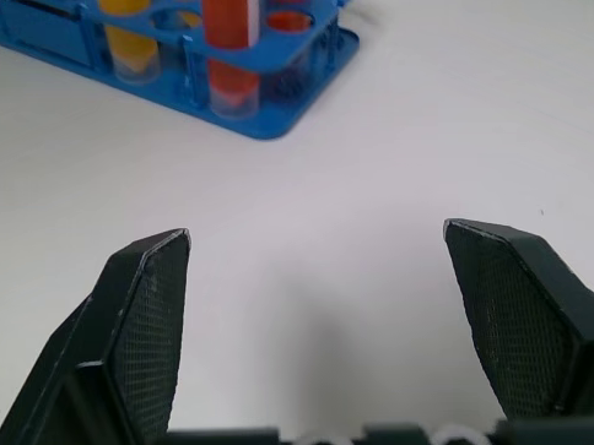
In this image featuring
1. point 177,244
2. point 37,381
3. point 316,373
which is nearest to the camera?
point 37,381

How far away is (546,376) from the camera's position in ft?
0.225

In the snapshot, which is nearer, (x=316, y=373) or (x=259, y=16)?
(x=316, y=373)

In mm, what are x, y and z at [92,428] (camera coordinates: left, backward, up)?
(27, -61, -27)

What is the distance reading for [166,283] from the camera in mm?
83

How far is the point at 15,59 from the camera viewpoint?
29.4 cm

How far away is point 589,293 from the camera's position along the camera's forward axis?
0.069m

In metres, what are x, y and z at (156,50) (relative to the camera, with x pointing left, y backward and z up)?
(0.079, -0.273, 0.097)

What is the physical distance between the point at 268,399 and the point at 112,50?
21.0 cm

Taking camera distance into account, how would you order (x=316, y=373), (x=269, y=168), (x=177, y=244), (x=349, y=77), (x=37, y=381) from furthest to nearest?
(x=349, y=77) > (x=269, y=168) > (x=316, y=373) > (x=177, y=244) > (x=37, y=381)

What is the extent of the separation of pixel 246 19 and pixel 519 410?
199mm

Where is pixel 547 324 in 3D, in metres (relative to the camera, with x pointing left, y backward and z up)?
(-0.035, -0.068, -0.014)

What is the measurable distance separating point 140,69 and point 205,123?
50mm

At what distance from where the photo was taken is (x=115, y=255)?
78 millimetres

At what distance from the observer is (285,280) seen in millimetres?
189

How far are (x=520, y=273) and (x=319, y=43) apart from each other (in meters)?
0.250

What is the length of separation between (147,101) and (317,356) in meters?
0.181

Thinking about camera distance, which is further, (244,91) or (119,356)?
(244,91)

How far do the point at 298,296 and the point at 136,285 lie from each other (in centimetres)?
11.6

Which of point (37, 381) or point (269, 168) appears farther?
point (269, 168)

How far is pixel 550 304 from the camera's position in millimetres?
68

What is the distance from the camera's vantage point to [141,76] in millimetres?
272

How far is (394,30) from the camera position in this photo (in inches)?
13.28
